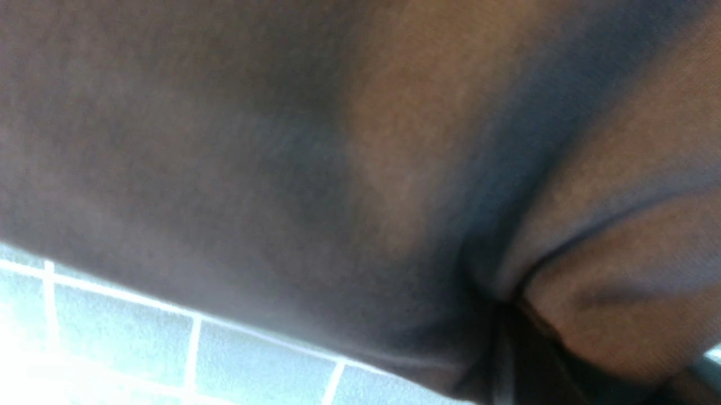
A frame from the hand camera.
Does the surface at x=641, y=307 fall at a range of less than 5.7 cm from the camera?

Nope

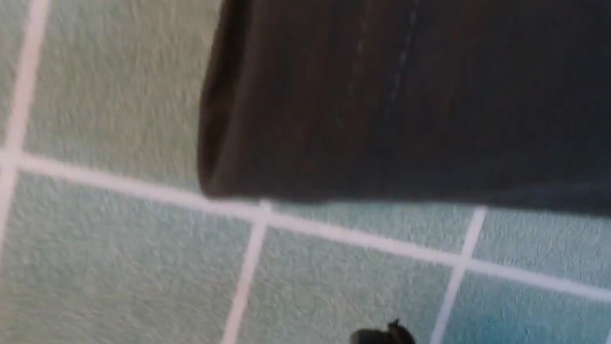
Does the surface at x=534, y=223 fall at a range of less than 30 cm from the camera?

Yep

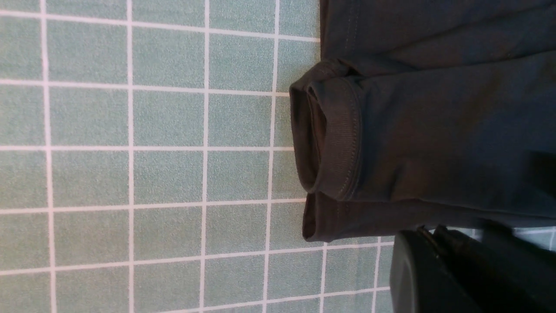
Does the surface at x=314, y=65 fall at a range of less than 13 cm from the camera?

Nope

